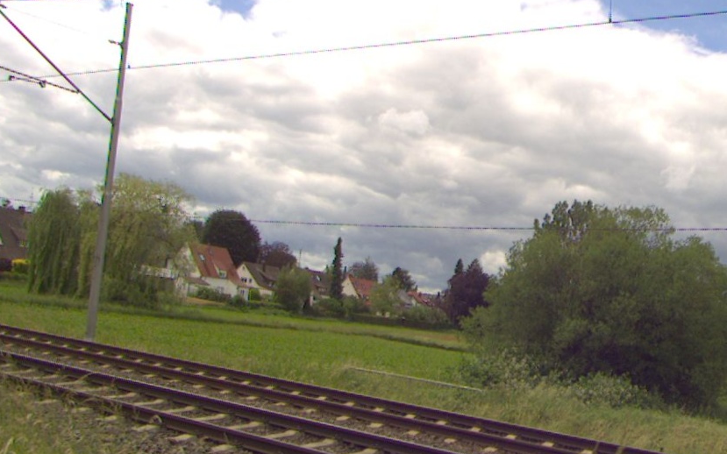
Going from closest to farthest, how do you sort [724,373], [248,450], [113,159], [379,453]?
[248,450], [379,453], [113,159], [724,373]

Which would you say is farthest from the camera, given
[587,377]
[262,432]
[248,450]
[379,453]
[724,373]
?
[587,377]

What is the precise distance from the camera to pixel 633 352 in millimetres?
33977

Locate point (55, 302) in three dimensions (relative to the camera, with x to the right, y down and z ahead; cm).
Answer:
(-2397, 615, 7495)

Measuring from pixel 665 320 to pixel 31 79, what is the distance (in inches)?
930

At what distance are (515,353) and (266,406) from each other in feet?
75.0

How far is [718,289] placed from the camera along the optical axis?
32.6 metres

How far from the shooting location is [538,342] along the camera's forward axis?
115 ft

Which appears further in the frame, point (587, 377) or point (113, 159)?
point (587, 377)

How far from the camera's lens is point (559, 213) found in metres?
44.4

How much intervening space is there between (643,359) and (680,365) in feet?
5.56

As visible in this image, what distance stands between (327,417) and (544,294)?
26.7 meters

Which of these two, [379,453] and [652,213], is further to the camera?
[652,213]

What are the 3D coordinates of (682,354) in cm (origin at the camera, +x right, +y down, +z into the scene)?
(1341, 504, 3474)

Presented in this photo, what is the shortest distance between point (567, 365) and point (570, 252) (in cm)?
481

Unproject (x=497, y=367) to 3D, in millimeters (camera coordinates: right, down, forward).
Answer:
(5224, 5267, 33495)

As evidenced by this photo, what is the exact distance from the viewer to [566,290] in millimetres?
33961

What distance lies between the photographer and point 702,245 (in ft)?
109

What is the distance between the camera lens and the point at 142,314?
8261cm

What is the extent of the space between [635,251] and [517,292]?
5.69 metres

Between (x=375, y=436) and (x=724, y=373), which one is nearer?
(x=375, y=436)

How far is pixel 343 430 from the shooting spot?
10577 millimetres

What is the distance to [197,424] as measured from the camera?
9.99 m
